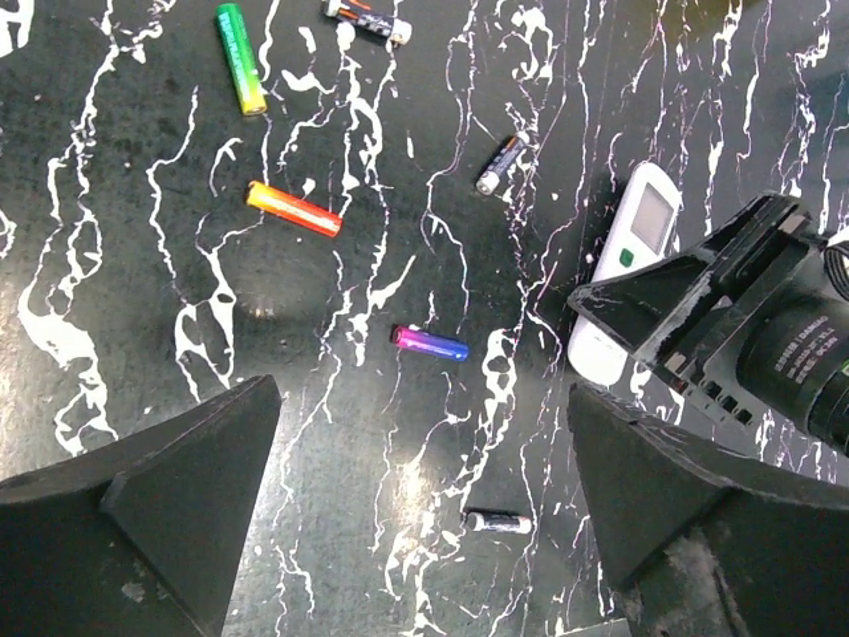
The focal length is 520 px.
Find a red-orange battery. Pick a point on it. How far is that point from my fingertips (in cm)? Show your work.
Where the fingertips would meet: at (419, 390), depth ≈ 14.9 cm
Red-orange battery: at (269, 199), depth ≈ 22.9 cm
Ahead = object depth − fingertip depth = 22.9 − 14.9 = 8.0 cm
Right of the fingertips ≈ -6.8 cm
Down from the fingertips ≈ -7.4 cm
Straight-line distance = √(ahead² + right² + down²) = √(8.0² + (-6.8)² + (-7.4)²) = 12.8 cm
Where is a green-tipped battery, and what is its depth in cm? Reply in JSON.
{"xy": [231, 23], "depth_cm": 21.6}
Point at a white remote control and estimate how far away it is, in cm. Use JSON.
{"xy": [650, 205], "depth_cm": 34.1}
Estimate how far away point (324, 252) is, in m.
0.252
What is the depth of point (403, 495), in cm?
28.4
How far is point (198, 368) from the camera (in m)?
0.228
